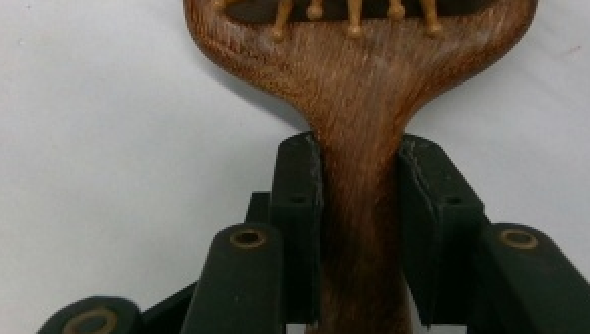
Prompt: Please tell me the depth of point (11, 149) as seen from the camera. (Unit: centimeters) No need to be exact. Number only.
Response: 12

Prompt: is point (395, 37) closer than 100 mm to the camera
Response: yes

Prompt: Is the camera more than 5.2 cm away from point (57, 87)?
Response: yes

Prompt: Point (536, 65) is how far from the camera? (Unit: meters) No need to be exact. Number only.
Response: 0.11

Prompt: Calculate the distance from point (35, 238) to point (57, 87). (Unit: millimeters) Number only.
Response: 39

